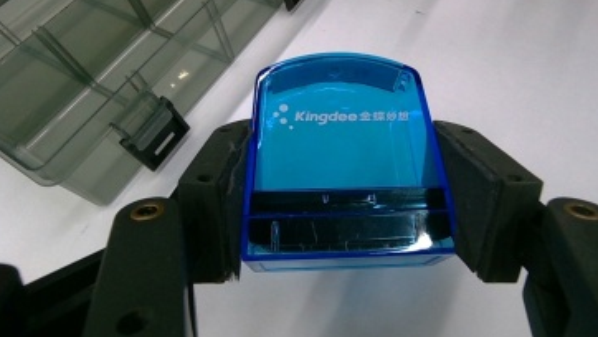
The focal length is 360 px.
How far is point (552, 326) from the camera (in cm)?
6.3
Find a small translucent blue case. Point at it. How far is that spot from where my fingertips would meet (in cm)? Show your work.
Where the fingertips would meet: pixel (350, 154), depth ≈ 11.2 cm
Small translucent blue case: pixel (349, 202), depth ≈ 8.8 cm
Forward = object depth - fingertip depth = 8.8 - 11.2 = -2.4 cm
Right of the fingertips ≈ -0.2 cm
Down from the fingertips ≈ 1.1 cm
Distance = √(forward² + right² + down²) = √((-2.4)² + (-0.2)² + 1.1²) = 2.6 cm
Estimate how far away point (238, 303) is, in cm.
13.8
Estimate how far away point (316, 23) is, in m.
0.208
